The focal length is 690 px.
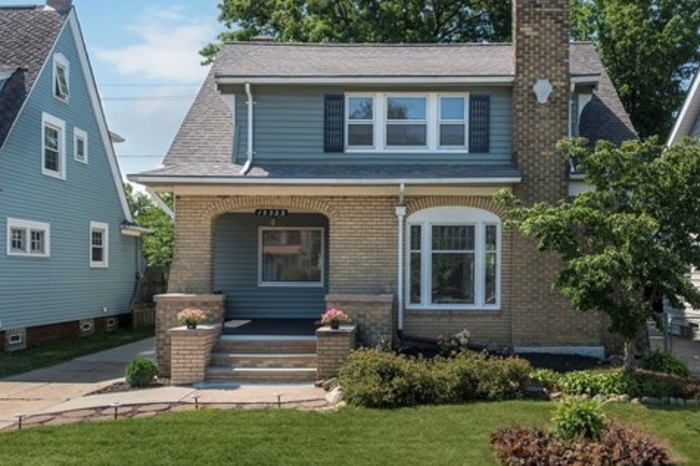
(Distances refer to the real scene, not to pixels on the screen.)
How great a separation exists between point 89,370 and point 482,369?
8210 millimetres

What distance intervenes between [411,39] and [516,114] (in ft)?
54.0

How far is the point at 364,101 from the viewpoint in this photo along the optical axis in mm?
13902

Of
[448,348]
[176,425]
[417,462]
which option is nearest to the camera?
[417,462]

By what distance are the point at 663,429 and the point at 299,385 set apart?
18.9 ft

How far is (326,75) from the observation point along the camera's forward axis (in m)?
13.5

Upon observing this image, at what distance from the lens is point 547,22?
13127mm

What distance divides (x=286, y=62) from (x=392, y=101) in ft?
8.85

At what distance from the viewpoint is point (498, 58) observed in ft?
48.0

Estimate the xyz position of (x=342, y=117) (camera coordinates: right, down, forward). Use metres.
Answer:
(-0.13, -2.36, 13.89)

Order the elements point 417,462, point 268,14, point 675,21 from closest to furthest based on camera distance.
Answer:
point 417,462 < point 675,21 < point 268,14

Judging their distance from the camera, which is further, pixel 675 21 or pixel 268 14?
pixel 268 14

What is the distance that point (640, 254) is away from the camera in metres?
9.57

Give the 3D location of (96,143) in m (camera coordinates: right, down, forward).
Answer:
(-7.99, -2.85, 22.12)

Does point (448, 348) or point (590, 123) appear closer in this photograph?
point (448, 348)

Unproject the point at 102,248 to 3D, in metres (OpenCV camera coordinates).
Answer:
(-7.83, 0.47, 22.27)

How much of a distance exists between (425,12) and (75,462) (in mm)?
25818

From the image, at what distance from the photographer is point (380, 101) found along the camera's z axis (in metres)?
13.8

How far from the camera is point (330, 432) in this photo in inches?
337

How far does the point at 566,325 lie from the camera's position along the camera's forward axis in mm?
12802

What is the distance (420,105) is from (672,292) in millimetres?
6233

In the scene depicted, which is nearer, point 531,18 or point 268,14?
point 531,18

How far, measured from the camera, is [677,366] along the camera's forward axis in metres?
11.0
